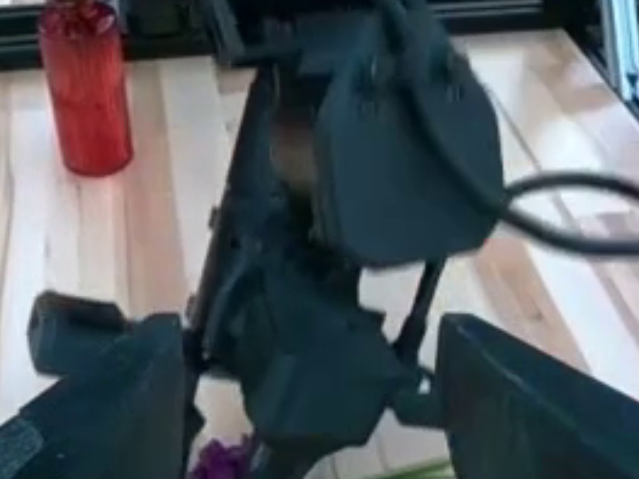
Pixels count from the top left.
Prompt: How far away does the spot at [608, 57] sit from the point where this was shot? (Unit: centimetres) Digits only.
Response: 66.9

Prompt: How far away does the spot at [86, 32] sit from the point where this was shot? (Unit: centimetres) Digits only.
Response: 47.5

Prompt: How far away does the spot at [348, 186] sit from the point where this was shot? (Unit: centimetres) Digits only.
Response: 22.5

